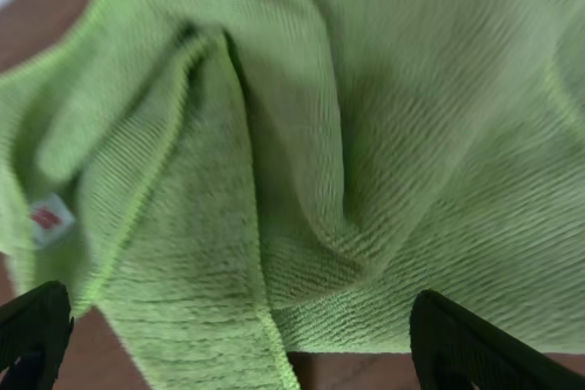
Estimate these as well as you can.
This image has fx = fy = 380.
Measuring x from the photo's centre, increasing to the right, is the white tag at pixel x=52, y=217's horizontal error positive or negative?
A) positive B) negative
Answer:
B)
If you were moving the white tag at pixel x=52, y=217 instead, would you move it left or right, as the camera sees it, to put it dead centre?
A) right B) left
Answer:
A)
